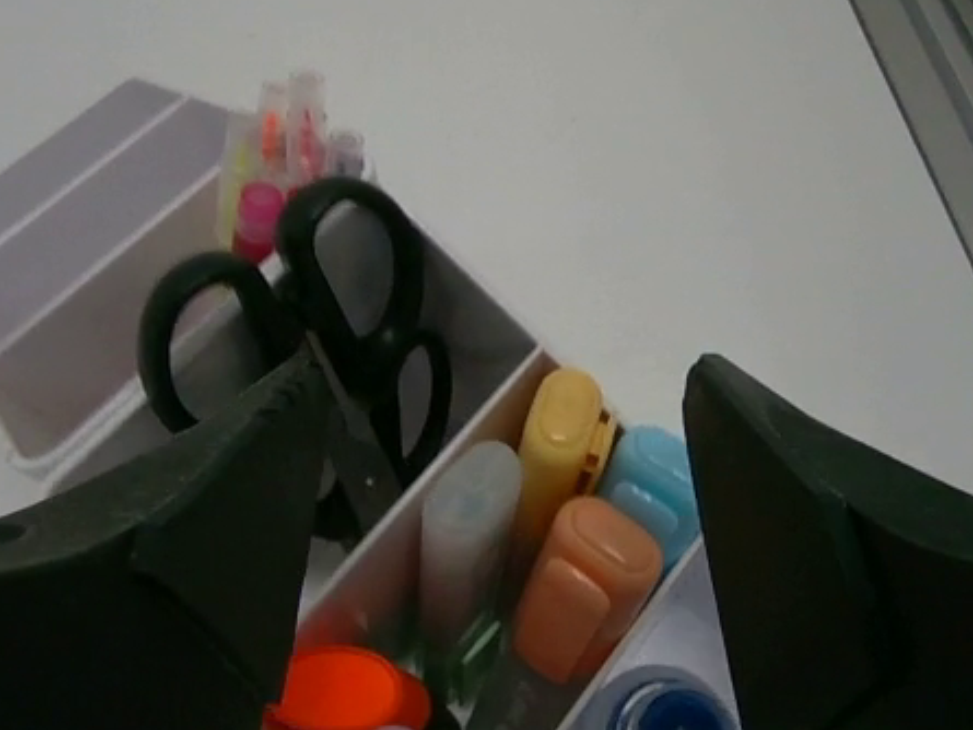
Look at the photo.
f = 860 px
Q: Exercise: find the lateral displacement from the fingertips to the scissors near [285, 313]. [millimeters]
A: Left: 44 millimeters.
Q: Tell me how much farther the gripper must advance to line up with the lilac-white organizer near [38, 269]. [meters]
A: 0.075 meters.
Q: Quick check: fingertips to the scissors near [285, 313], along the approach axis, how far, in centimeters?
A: 2.2 centimeters.
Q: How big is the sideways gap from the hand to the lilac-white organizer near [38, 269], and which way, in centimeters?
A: Left: 13.4 centimeters.
